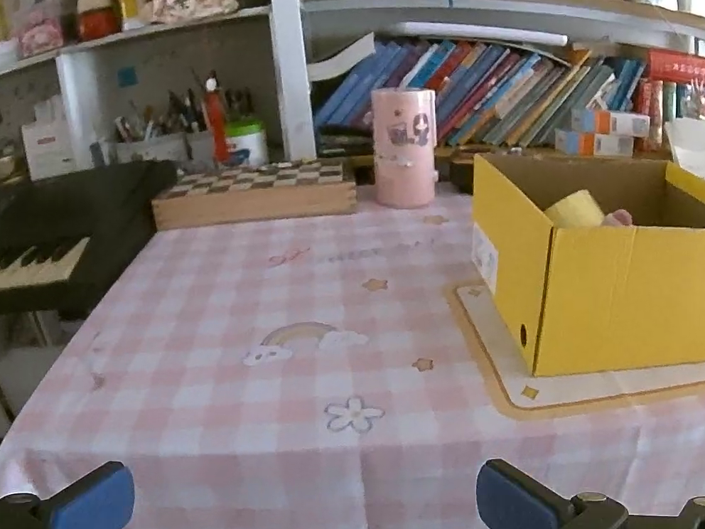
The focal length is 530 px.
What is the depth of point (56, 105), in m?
0.894
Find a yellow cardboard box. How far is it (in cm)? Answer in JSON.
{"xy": [681, 287], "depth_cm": 32.1}
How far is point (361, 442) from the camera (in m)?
0.336
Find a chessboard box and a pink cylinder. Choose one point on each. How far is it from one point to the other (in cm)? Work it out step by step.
Chessboard box: pixel (310, 188), depth ≈ 69.8 cm
Pink cylinder: pixel (405, 178), depth ≈ 69.8 cm
Offset across the image ≈ 13.0 cm
Depth offset = 69.8 - 69.8 = 0.0 cm
Total distance = √(offset across the image² + depth offset²) = √(13.0² + 0.0²) = 13.0 cm
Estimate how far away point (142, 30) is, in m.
0.761
